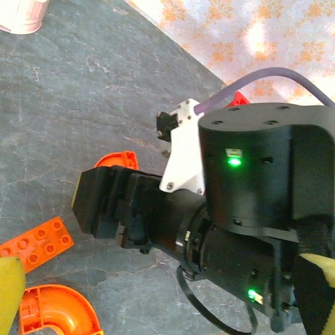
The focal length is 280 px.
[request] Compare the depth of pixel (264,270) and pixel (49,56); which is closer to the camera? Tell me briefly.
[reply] pixel (264,270)
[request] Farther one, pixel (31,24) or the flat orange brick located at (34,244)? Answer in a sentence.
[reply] Pixel (31,24) is further.
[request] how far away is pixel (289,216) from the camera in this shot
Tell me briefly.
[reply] 142 mm.
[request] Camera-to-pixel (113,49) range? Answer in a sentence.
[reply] Its depth is about 442 mm.
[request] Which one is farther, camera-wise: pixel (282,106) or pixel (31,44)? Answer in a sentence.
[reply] I'd go with pixel (31,44).
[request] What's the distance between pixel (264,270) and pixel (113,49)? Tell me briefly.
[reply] 409 mm
